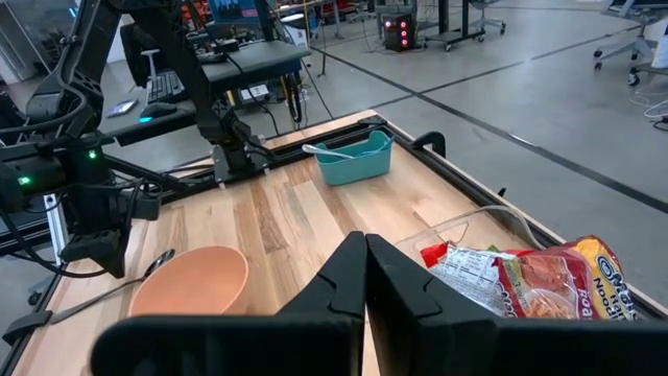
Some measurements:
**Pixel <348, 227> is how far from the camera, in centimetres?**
About 58.5cm.

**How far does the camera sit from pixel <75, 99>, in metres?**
About 0.440m.

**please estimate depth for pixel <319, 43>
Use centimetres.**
About 596.7cm.

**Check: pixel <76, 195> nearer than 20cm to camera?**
No.

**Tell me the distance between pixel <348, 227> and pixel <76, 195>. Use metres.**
About 0.398m.

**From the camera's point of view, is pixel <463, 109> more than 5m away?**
No.

